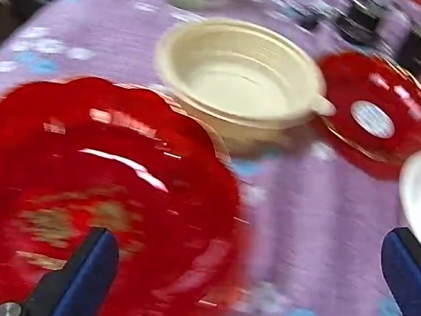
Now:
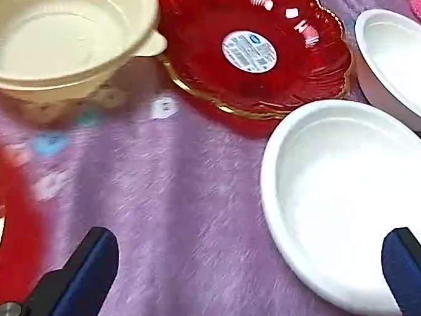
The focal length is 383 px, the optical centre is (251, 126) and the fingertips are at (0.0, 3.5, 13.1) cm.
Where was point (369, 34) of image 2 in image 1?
out of view
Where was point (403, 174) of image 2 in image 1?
out of view
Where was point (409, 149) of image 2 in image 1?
out of view
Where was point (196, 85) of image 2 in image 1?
[343, 138]
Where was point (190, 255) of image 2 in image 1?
[348, 253]
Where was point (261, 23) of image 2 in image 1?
[378, 97]
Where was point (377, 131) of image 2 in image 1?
out of view
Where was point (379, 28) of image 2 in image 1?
out of view
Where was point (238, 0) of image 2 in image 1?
[362, 79]
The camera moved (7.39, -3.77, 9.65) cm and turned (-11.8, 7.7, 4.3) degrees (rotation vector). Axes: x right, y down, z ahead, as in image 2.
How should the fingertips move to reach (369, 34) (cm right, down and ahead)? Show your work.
In image 1: out of view, so can't triangulate
Estimated depth ≈ 32.4 cm
Right of the camera ≈ 10.6 cm
Down from the camera ≈ -8.2 cm
From the fingertips = (right, down, depth) − fingertips = (10.6, -8.2, 32.4) − (0.0, 3.5, 13.1) = (10.6, -11.7, 19.3) cm
Between the fingers? no
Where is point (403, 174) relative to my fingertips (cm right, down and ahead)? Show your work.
In image 1: out of view, so can't triangulate
Estimated depth ≈ 24.3 cm
Right of the camera ≈ 10.3 cm
Down from the camera ≈ 3.2 cm
From the fingertips = (right, down, depth) − fingertips = (10.3, 3.2, 24.3) − (0.0, 3.5, 13.1) = (10.3, -0.3, 11.2) cm
Between the fingers? no
